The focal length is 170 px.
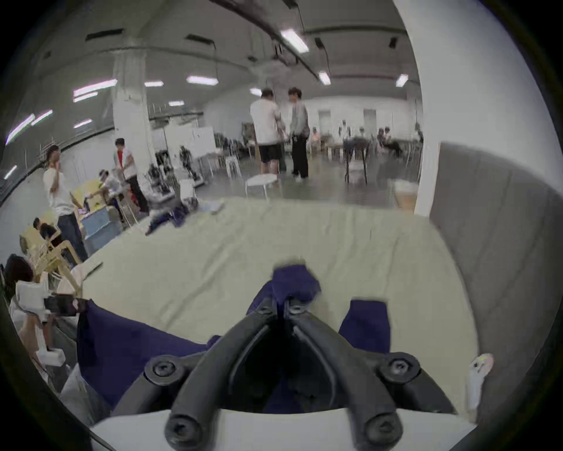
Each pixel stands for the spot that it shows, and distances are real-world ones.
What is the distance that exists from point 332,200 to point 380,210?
147.9cm

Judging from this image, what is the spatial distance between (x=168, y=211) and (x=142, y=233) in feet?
0.800

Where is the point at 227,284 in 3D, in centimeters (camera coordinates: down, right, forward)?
(17.6, -16.3, 46.3)

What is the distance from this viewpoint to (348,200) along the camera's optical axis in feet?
7.052

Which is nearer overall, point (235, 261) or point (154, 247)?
point (235, 261)

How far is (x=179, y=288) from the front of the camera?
1.495ft

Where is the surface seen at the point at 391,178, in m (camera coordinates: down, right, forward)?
(-1.016, 2.332, 2.979)

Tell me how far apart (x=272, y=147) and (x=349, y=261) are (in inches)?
102.85

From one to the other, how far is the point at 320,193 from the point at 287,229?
195.8 cm

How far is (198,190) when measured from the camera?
11.990ft

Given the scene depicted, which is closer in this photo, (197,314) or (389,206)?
(197,314)

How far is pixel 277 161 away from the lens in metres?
2.781

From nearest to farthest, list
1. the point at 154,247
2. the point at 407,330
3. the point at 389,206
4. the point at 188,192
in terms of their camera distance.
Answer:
the point at 407,330 → the point at 154,247 → the point at 188,192 → the point at 389,206

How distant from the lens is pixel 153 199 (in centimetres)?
311.7

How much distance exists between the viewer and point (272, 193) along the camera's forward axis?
2686 millimetres

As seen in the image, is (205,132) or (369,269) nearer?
(369,269)

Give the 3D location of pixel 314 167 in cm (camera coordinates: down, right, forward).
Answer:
(-159.4, 88.8, 431.9)

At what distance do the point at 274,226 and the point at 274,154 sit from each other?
7.663ft

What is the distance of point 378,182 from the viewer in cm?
276.8

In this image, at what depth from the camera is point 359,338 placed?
0.279m

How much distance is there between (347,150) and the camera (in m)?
2.497

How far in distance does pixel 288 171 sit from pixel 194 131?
12.538 ft

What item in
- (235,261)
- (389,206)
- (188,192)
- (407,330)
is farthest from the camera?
(389,206)
